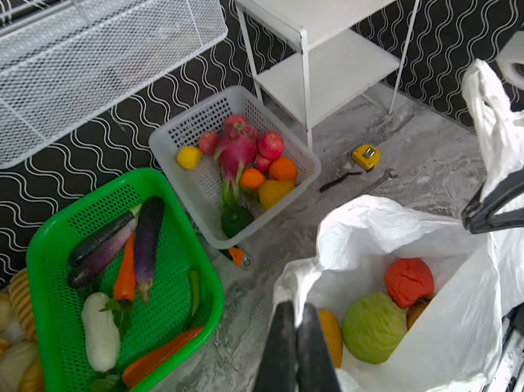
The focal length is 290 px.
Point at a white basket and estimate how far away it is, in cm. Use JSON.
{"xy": [223, 103], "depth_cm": 74.5}
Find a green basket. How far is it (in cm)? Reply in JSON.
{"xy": [160, 318], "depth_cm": 53.7}
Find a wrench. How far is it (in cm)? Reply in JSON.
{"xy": [391, 174], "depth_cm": 68.9}
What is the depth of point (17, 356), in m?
0.484
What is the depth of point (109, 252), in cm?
58.4
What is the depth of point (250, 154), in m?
0.638
